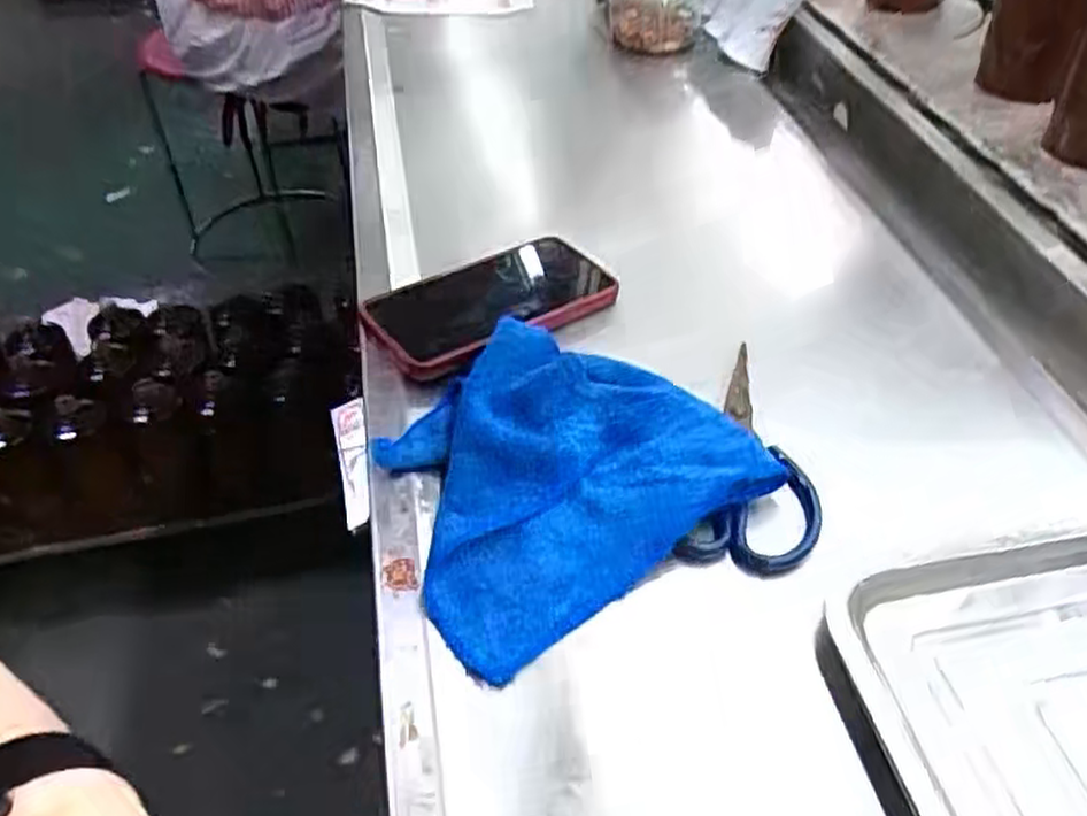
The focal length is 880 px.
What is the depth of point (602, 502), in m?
0.47
